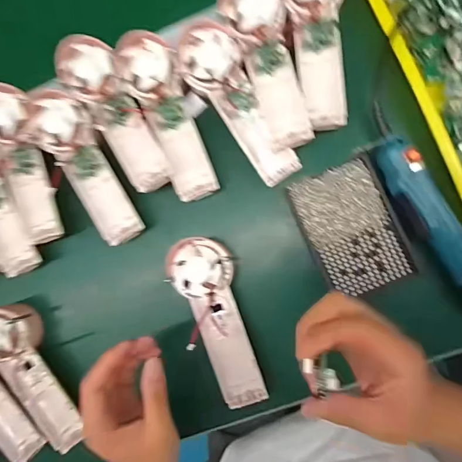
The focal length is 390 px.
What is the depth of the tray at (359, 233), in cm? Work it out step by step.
Endpoints: (325, 170), (378, 288)
True size ~ 13.2 cm
Apparent size = sqrt((378 - 325)**2 + (288 - 170)**2) = 129 px
Distance = focal length * true size / apparent size = 390 * 13.2 / 129 = 39.9 cm
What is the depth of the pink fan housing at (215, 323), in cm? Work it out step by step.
Endpoints: (191, 236), (236, 408)
True size ~ 18.2 cm
Apparent size = sqrt((236 - 191)**2 + (408 - 236)**2) = 178 px
Distance = focal length * true size / apparent size = 390 * 18.2 / 178 = 39.9 cm
